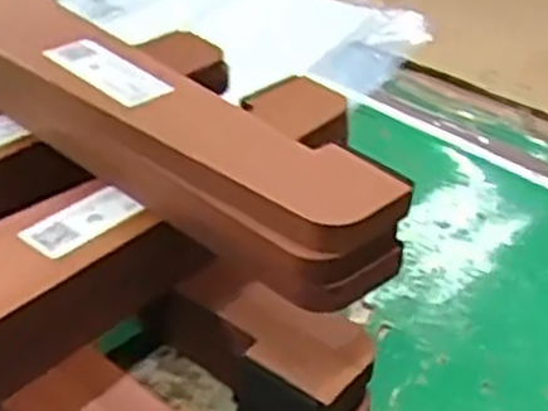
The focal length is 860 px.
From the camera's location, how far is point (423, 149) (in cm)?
65.5

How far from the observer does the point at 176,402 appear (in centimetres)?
47.0

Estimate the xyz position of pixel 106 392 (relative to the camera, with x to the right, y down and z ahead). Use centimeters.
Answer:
(-7.6, 8.6, 41.5)

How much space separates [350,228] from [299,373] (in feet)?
0.304

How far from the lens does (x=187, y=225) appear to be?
1.403 ft

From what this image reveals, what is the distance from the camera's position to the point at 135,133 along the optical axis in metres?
0.433

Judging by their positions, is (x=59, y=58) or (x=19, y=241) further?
(x=59, y=58)

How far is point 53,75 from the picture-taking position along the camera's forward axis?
472 mm

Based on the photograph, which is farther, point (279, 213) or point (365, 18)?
point (365, 18)

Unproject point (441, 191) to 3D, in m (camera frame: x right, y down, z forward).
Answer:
(0.121, -0.010, 0.614)

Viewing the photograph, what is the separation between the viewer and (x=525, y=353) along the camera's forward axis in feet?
1.590

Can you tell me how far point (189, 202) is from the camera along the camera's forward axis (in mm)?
418

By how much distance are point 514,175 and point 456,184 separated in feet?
0.155

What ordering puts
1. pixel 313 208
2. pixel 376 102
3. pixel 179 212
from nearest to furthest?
1. pixel 313 208
2. pixel 179 212
3. pixel 376 102

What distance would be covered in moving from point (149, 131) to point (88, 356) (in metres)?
0.112

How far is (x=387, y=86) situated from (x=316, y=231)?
0.390m

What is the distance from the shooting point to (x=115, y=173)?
45.9 centimetres

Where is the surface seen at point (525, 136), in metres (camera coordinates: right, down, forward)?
(0.200, -0.054, 0.665)

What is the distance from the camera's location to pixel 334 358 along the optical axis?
0.434m

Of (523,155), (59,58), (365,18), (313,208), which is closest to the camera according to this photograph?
(313,208)

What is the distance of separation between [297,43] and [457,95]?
20.8 cm

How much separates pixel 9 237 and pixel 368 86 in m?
0.388

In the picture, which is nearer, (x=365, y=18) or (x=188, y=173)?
(x=188, y=173)
